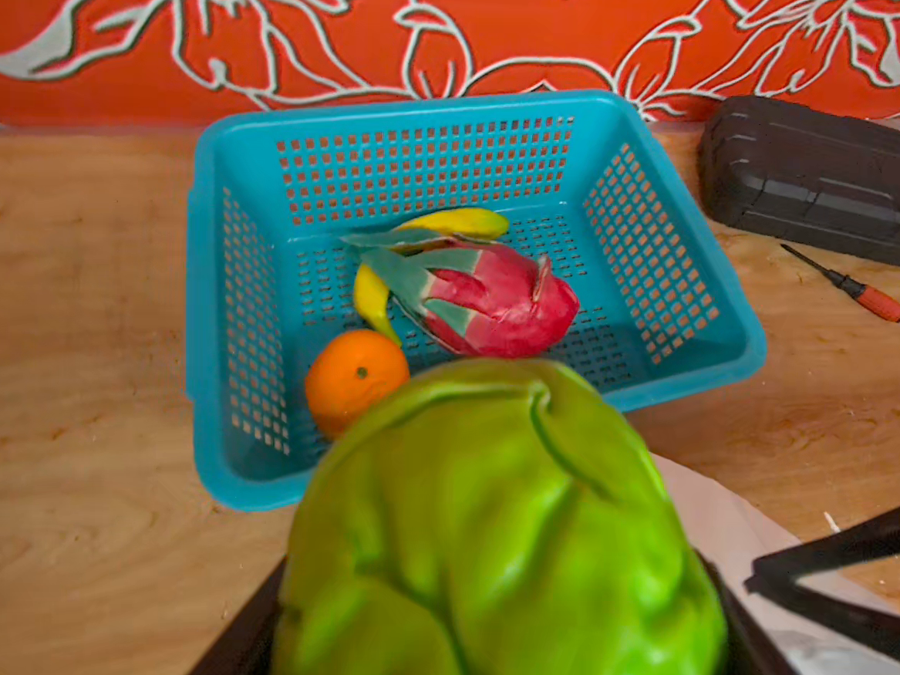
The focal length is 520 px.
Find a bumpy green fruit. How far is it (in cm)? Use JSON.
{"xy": [502, 618], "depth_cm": 6.3}
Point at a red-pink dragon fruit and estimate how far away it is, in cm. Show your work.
Pixel: (491, 303)
Edges: (385, 282), (574, 315)
Span in the image = sqrt((574 - 385)**2 + (315 - 282)**2) = 192 px
Actual span ~ 13.9 cm
Distance from the camera = focal length * actual span / span in the image = 520 * 13.9 / 192 = 37.6 cm
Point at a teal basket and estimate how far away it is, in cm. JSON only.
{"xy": [558, 158], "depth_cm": 48.5}
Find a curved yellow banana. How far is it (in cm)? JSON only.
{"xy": [368, 296], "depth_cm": 40.6}
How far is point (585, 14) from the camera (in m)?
0.52
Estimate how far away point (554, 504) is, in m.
0.07
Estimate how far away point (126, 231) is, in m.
0.43
